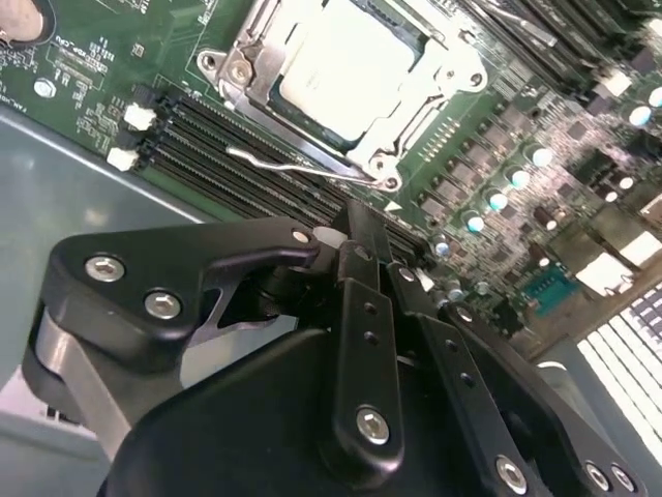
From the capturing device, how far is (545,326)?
222 millimetres

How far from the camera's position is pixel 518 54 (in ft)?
0.54

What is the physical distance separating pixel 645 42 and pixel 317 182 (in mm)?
138

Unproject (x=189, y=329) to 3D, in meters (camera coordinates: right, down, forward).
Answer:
(-0.024, 0.015, 0.071)

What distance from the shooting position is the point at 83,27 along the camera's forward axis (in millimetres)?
159

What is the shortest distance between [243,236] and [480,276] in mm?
165

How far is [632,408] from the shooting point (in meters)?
0.17

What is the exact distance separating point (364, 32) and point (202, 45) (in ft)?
0.21

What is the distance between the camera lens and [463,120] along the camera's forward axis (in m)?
0.18

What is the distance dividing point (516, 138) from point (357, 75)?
80 mm

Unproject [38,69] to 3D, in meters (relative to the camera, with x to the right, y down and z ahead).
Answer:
(-0.119, -0.072, 0.166)

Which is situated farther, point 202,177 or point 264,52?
point 202,177

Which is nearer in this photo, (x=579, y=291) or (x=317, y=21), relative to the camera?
(x=317, y=21)

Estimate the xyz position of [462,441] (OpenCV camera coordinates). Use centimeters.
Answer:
(2.3, 3.4, 7.0)

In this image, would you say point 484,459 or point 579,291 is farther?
point 579,291

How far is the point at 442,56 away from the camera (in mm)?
161

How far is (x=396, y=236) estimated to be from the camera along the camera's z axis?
0.21 metres

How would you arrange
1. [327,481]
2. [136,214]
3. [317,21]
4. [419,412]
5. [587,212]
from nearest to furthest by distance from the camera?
[327,481], [419,412], [317,21], [136,214], [587,212]

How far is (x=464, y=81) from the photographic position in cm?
17.0

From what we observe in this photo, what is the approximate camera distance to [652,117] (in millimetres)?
180

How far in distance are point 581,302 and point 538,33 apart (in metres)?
0.13

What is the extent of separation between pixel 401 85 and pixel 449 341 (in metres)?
0.11

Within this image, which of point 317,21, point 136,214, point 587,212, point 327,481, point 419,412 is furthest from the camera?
point 587,212
